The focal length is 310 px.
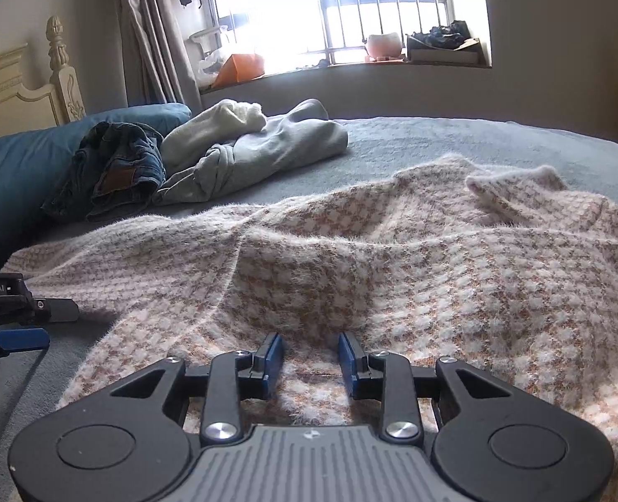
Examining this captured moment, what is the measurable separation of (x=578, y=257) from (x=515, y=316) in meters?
0.075

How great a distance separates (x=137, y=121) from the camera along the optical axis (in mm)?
628

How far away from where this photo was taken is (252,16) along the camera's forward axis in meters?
1.683

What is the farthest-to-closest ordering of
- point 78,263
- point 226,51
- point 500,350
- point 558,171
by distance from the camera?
point 226,51 → point 558,171 → point 78,263 → point 500,350

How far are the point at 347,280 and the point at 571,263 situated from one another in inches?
5.73

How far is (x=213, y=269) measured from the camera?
211 millimetres

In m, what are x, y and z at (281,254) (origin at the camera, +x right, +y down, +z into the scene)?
(-0.017, 0.002, 0.189)

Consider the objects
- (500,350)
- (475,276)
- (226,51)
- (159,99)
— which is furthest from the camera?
(226,51)

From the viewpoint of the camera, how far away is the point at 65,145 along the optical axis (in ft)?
1.641

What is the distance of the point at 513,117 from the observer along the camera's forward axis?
3.411ft

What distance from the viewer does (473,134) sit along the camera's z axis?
0.480m

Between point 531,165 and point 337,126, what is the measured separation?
31.2 centimetres

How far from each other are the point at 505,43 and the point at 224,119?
1.224 metres

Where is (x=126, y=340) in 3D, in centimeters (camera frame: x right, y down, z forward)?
(-11.4, 5.4, 16.4)

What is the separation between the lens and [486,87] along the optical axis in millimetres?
1031

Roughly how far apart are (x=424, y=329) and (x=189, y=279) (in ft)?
0.518

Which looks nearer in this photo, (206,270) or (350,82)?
(206,270)

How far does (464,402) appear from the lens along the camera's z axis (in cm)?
6.0

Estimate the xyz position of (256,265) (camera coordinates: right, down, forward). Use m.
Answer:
(-0.032, 0.009, 0.189)

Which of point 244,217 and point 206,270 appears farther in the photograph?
point 244,217

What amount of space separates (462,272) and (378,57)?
5.449ft

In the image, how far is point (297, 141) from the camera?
1.405 feet
